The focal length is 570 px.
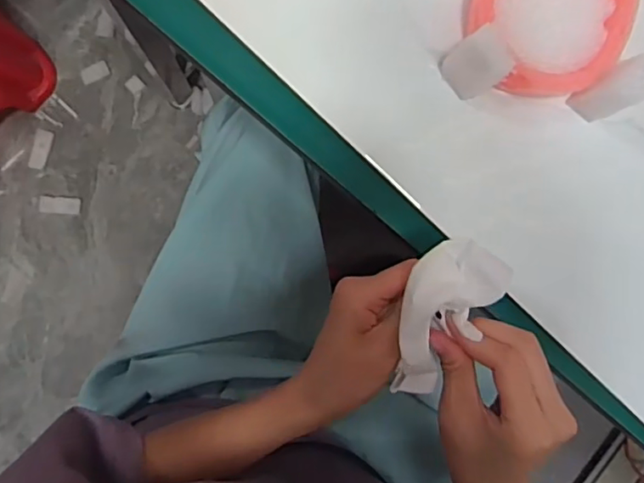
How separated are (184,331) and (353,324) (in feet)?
0.821

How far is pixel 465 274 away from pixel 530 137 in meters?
0.124

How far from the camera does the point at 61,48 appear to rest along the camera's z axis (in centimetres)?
107.7

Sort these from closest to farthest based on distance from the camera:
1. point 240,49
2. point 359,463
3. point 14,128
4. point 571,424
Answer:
1. point 571,424
2. point 240,49
3. point 359,463
4. point 14,128

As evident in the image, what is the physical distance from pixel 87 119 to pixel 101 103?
3.9cm

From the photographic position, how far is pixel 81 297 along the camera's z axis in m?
1.079

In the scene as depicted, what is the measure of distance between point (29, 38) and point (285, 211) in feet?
2.636

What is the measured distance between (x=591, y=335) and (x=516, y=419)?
127mm

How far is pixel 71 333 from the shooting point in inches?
42.36

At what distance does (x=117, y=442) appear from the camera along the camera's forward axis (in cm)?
34.6

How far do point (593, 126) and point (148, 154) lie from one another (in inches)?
35.18

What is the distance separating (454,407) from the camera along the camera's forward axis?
30.0 centimetres

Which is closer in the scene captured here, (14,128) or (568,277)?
(568,277)

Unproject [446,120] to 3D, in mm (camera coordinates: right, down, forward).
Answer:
(81, -79, 361)

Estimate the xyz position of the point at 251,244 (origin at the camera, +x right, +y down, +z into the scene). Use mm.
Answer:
(-63, 2, 506)

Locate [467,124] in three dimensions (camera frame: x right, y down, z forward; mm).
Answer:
(95, -76, 361)

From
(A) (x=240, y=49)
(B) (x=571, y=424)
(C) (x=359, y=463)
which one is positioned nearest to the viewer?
(B) (x=571, y=424)

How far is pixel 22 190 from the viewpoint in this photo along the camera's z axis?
1.054 m

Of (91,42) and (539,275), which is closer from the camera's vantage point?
(539,275)

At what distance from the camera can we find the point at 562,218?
14.27 inches

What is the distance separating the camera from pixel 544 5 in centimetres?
33.9

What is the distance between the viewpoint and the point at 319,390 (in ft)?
1.025

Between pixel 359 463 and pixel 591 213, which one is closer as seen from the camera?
pixel 591 213
